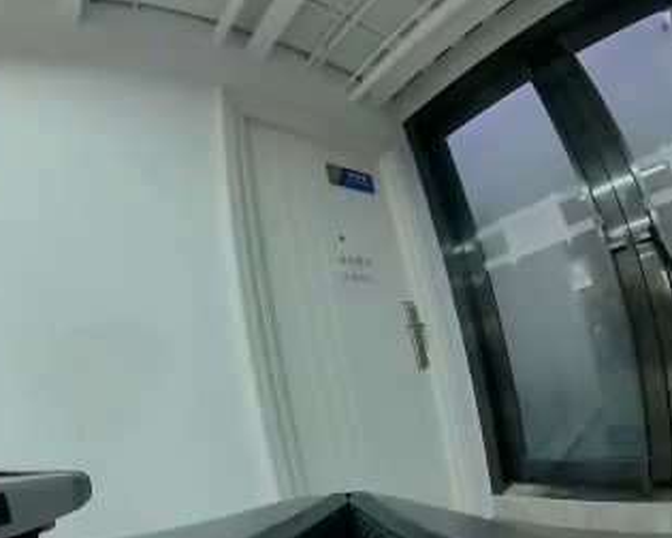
Looking at the spot at pixel (112, 231) and the spot at pixel (122, 442), what sits nearer the lens is the spot at pixel (122, 442).
Looking at the spot at pixel (455, 242) and the spot at pixel (176, 193), what sits nearer the lens is the spot at pixel (176, 193).
Looking at the spot at pixel (549, 372) and the spot at pixel (152, 334), what sits nearer the lens is the spot at pixel (152, 334).
Measured from the camera, the spot at pixel (581, 225) is 51.6 inches away.
